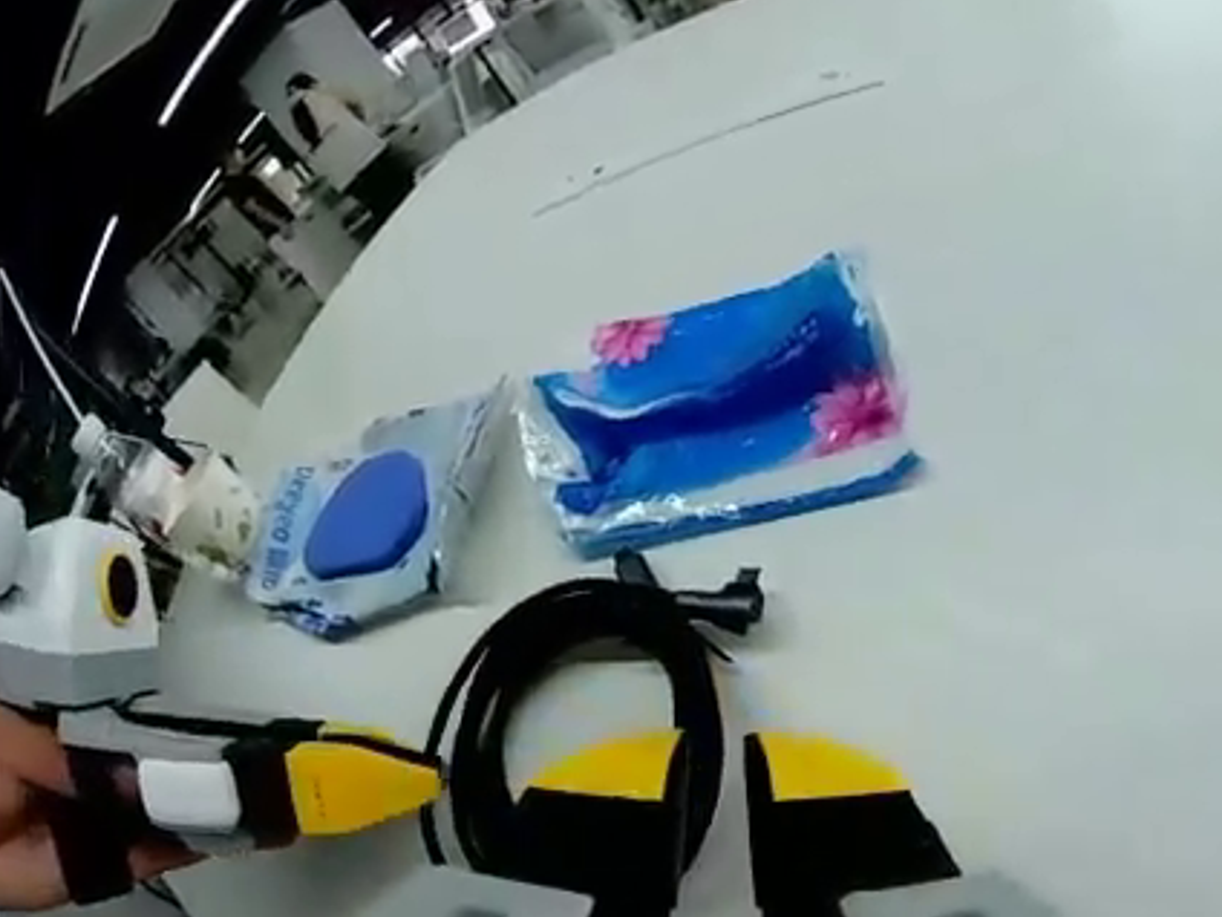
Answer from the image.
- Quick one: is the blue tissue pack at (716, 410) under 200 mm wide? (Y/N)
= Y
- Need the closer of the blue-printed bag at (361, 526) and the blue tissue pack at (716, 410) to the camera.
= blue tissue pack
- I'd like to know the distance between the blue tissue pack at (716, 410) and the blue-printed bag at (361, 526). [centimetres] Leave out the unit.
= 20.4
